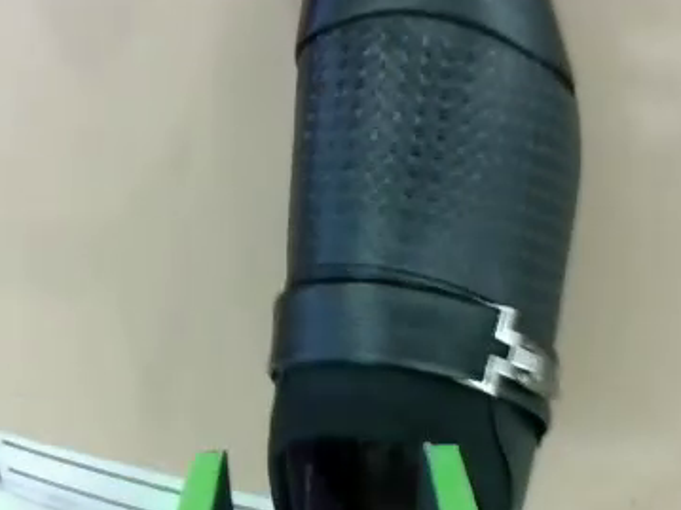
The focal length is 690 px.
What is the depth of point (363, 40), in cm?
17.8
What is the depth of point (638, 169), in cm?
21.2
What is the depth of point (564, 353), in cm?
24.3
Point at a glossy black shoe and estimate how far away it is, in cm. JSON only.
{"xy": [437, 112], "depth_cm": 17.7}
